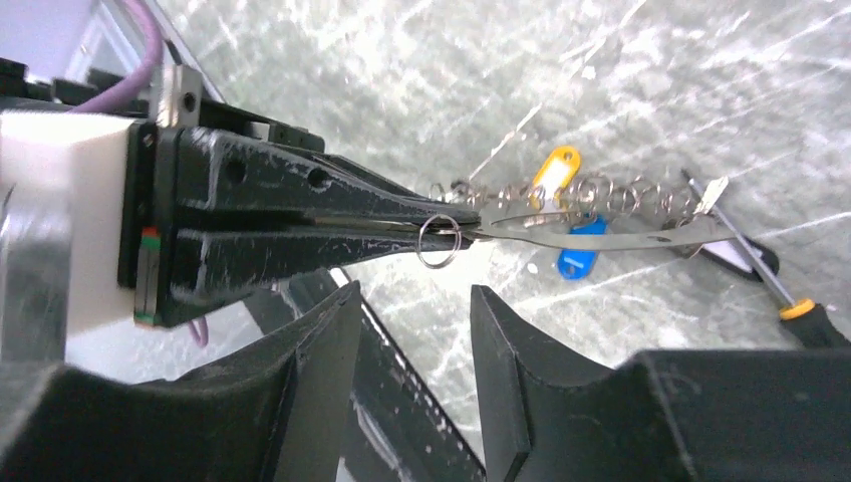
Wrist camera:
If you cropped inward from the right edge of this photo, which would be cut off first, the orange-and-black screwdriver at (805, 320) or the blue key at (574, 263)?
[A] the blue key [B] the orange-and-black screwdriver
=> [B]
Scanning this image left to right, as in English, would you reach the orange-and-black screwdriver at (805, 320) before or after the centre?
[A] after [B] before
=> [A]
